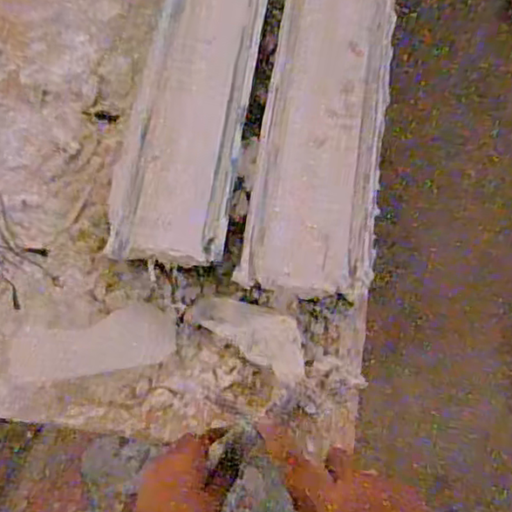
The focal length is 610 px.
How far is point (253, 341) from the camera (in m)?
0.556
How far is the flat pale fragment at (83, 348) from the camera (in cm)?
56.5
